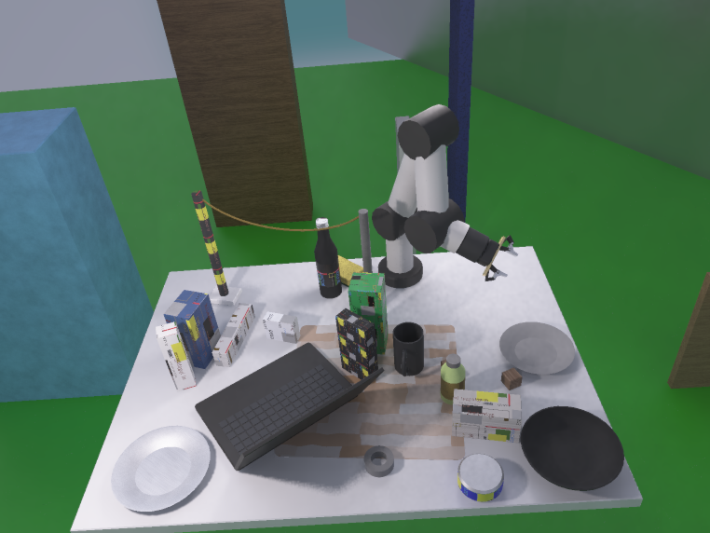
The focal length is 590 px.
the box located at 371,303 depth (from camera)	1.3 metres
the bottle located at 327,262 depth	1.5 metres
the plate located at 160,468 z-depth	1.2 metres
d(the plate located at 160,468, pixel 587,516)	1.3 metres
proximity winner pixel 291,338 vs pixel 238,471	pixel 238,471
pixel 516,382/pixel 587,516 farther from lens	pixel 587,516
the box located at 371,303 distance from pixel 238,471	0.4 metres
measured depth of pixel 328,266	1.5 metres
